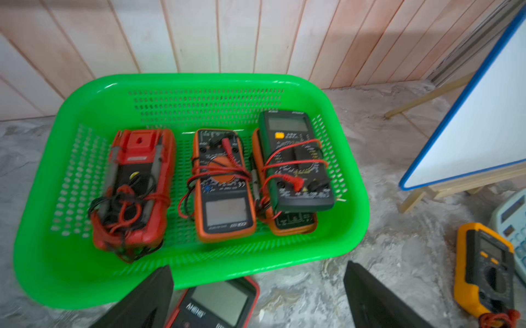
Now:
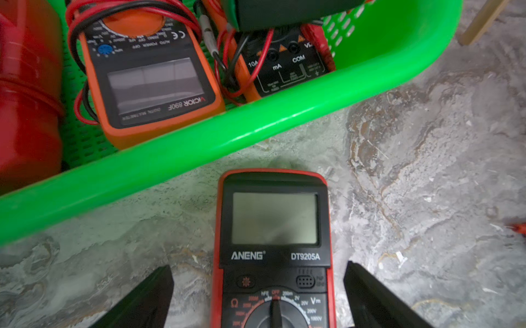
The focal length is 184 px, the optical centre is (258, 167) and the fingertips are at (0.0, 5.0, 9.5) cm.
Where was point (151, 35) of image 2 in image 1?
[229, 182]
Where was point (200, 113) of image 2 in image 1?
[244, 231]
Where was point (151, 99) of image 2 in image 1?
[223, 219]
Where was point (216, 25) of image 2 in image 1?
[260, 179]
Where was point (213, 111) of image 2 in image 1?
[250, 231]
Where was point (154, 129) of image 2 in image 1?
[222, 237]
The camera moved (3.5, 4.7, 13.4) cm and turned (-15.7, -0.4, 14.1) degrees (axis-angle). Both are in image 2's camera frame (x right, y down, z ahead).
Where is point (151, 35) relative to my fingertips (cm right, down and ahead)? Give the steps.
Same point in image 1: (229, 182)
Lens distortion: small, but non-square pixels can throw off triangulation
Estimated depth ≈ 13.3 cm
Right of the camera ≈ -7.7 cm
Down from the camera ≈ -9.0 cm
From the fingertips = (right, down, depth) - fingertips = (-7.7, -9.0, 13.3) - (0.0, 5.0, 9.5) = (-7.7, -14.0, 3.8) cm
Between the fingers? no
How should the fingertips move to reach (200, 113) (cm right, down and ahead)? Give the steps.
Same point in image 1: (244, 231)
Lens distortion: small, but non-square pixels can throw off triangulation
Estimated depth ≈ 11.8 cm
Right of the camera ≈ -3.7 cm
Down from the camera ≈ -3.3 cm
From the fingertips = (right, down, depth) - fingertips = (-3.7, -3.3, 11.8) - (0.0, 5.0, 9.5) = (-3.7, -8.3, 2.3) cm
Between the fingers? no
